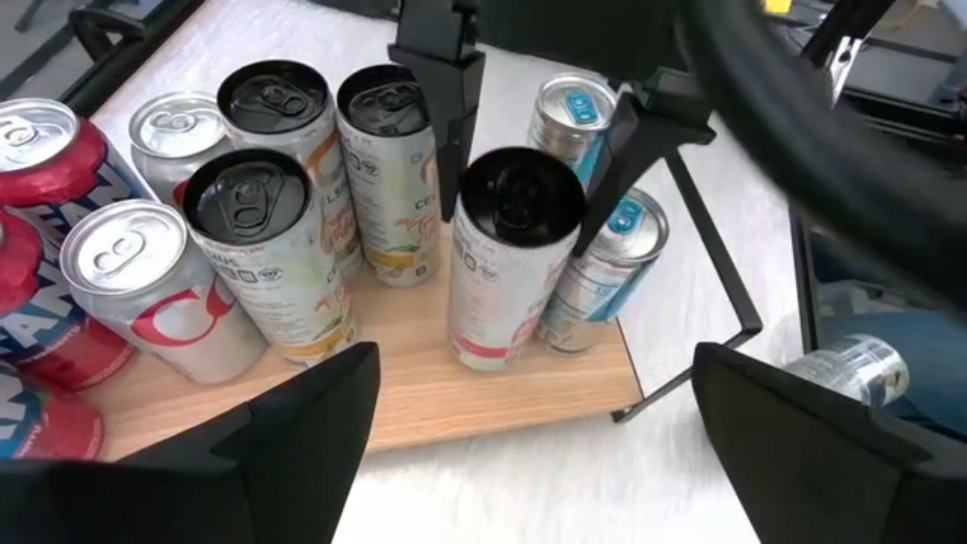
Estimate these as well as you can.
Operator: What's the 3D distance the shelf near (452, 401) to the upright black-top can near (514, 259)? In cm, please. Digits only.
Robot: 16.0
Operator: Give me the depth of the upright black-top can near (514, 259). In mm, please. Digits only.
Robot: 208
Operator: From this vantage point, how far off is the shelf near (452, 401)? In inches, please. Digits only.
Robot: 13.1
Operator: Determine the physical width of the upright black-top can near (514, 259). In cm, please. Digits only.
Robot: 5.3
